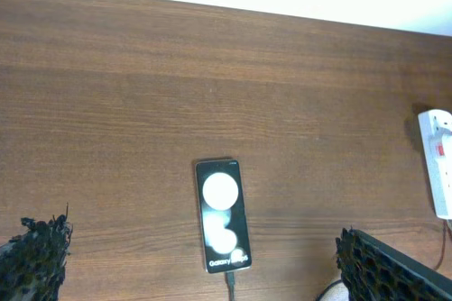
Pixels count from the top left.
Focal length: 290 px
> Shove the white adapter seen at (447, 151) toward the phone: does it go left or right in this picture?
left
> Reading the scene right to left like a line of text, which comes first, the phone or the white adapter?
the white adapter
